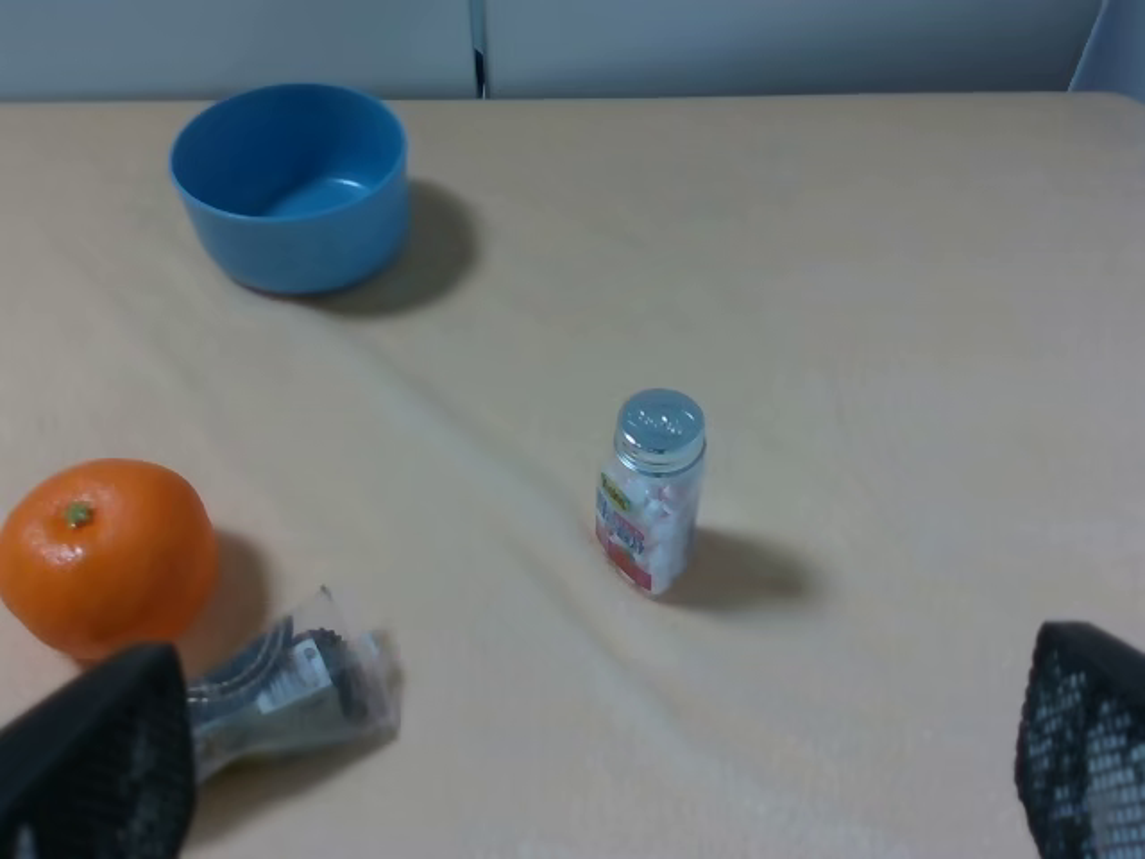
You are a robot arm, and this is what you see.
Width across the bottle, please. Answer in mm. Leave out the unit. 37
